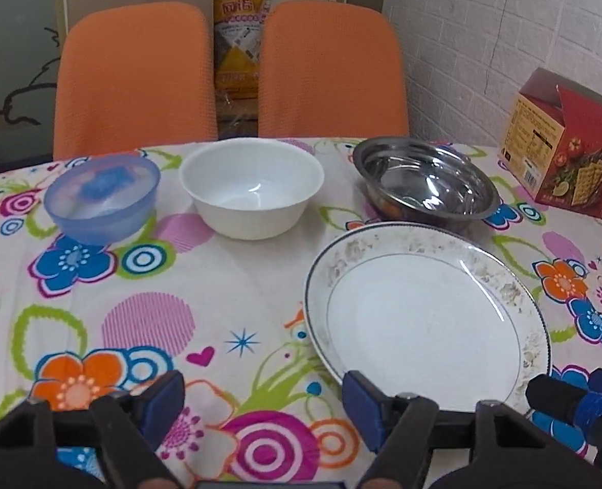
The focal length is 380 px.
What's the length of the vector from the point at (x=588, y=297) to the red cracker box at pixel (x=579, y=154) (centimetres)?
That's roughly 19.0 centimetres.
From where this photo was taken, how far away is the red cracker box at pixel (x=579, y=154) (centimetres)?
Around 37.5 centimetres.
Checking: how far is the blue plastic bowl at pixel (x=104, y=196) from my camera right now (centimetres)?
Depth: 30.7 centimetres.
How far is the steel bowl at pixel (x=425, y=184) away from the gold-patterned deep plate at pixel (x=425, y=311) (centimetres)?
The distance is about 15.3 centimetres.
From this vantage point, how far off is the white bowl at pixel (x=252, y=193) (centimetres)?
Roughly 34.2 centimetres.
